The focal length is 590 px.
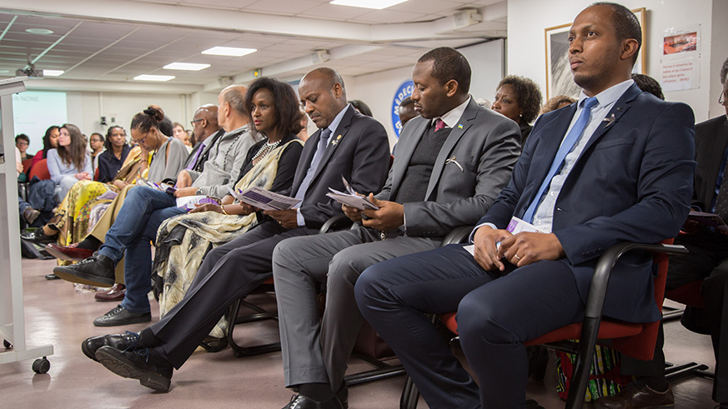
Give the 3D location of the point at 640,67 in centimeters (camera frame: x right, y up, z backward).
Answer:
(264, 131, -560)

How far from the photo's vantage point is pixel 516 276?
158 centimetres

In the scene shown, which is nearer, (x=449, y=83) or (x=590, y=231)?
(x=590, y=231)

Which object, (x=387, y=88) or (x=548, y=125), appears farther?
(x=387, y=88)

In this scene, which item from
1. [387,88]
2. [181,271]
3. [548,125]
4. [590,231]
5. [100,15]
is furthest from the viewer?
[387,88]

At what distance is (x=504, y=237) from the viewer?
70.4 inches

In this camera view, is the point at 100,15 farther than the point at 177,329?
Yes

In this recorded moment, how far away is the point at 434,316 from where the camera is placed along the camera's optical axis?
188cm

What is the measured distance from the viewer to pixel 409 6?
8.70 m

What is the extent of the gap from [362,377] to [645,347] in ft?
3.68

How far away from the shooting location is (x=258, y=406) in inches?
87.6

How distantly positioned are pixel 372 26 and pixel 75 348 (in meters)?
8.34

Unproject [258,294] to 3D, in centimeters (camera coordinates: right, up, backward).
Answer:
(-81, -69, -451)

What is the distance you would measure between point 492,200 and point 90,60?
1240 centimetres

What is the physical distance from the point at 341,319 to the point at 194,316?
69 cm

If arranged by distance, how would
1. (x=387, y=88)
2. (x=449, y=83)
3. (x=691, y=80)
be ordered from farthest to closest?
(x=387, y=88), (x=691, y=80), (x=449, y=83)

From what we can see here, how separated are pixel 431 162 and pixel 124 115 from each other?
53.6 ft

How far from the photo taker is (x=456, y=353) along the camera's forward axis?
285 centimetres

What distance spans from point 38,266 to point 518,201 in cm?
571

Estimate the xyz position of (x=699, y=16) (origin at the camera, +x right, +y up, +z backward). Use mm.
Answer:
(2938, 1652, -5145)

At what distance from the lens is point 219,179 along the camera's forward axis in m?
3.91

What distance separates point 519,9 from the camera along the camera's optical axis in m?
7.15

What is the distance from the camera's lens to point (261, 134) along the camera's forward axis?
368 centimetres
